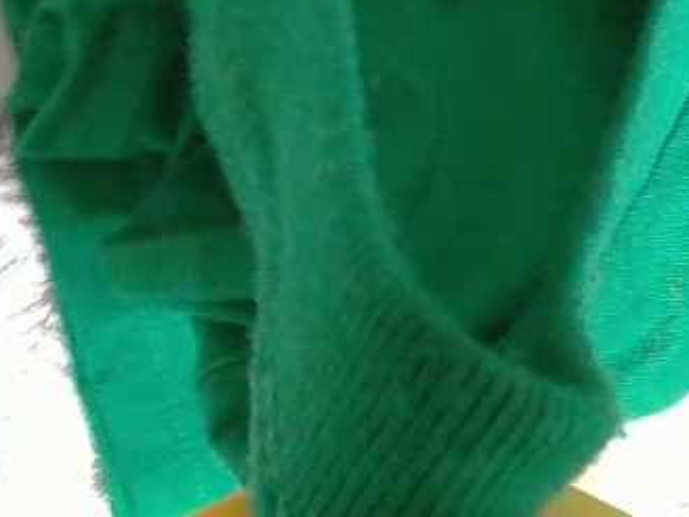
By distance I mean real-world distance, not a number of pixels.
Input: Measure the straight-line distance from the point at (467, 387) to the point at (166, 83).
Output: 10.9 cm
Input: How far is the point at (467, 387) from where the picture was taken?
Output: 6.2 cm
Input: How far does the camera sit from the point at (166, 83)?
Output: 15.3 cm
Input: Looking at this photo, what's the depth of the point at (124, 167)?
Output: 16.3 cm
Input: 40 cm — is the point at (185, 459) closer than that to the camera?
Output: yep
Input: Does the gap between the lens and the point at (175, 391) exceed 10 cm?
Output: yep
